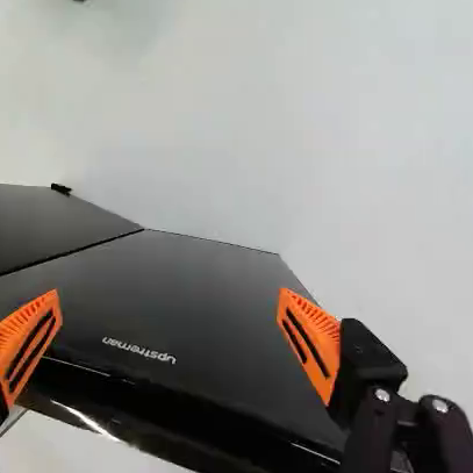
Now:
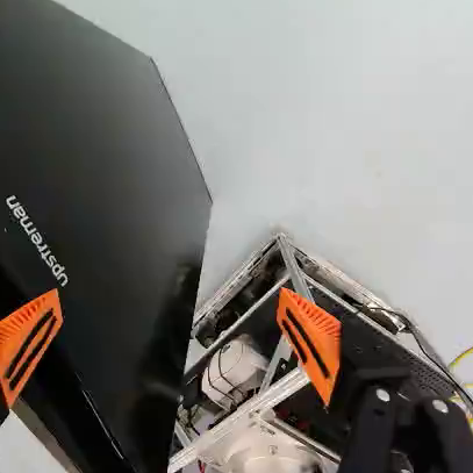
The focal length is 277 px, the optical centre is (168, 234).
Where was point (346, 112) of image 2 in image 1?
[315, 261]
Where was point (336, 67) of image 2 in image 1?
[297, 229]
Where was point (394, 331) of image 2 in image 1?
hidden
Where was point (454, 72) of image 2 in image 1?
[397, 225]
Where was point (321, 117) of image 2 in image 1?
[294, 266]
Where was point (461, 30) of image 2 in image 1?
[392, 195]
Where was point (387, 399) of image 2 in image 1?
on the gripper
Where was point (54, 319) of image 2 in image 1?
on the gripper
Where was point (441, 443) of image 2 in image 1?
on the gripper
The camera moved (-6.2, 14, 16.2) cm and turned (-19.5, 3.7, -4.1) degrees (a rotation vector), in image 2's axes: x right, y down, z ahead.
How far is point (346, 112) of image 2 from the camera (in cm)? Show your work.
Match in image 1: (315, 261)
Lens distortion: small
Corrected for the turn = (315, 261) rotated by (19.5, -3.7, 4.1) degrees = (296, 176)
Parallax in y = 176 - 112 = 64 px
Pixels from centre = 176 - 234 = -58 px
Depth = (focal length · move down - pixels from centre · move ahead) / parallax = (277 · 14 - (-58) · 16.2) / 64 = (3878 - (-939.6)) / 64 = 4817.6 / 64 = 75.3 cm
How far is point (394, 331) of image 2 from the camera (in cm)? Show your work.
Match in image 1: hidden, so can't triangulate
Estimated depth ≈ 88.1 cm
